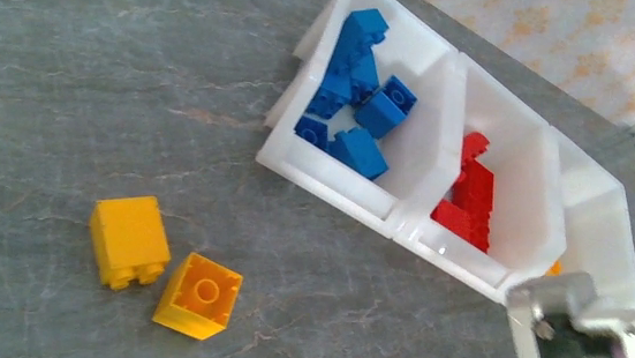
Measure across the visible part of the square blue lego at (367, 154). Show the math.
Real size ≈ 5.0 cm
Endpoints: (335, 134), (388, 168)
Size in pixels = √((388 − 335)² + (168 − 134)²) = 63 px
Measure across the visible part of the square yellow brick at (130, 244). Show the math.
Real size ≈ 4.4 cm
Endpoints: (121, 199), (137, 278)
Size in pixels = √((137 − 121)² + (278 − 199)²) = 81 px
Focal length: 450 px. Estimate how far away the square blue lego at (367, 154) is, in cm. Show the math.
Depth = focal length × real size / size in pixels = 450 × 5.0 / 63 = 35.7 cm
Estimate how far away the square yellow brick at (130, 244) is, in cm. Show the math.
Depth = focal length × real size / size in pixels = 450 × 4.4 / 81 = 24.4 cm
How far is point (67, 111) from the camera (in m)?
0.28
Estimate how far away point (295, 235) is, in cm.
33.4
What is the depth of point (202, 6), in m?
0.37
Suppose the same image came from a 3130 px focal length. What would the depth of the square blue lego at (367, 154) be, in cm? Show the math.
Depth = focal length × real size / size in pixels = 3130 × 5.0 / 63 = 248.4 cm
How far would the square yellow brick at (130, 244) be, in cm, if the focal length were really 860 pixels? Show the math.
Depth = focal length × real size / size in pixels = 860 × 4.4 / 81 = 46.7 cm
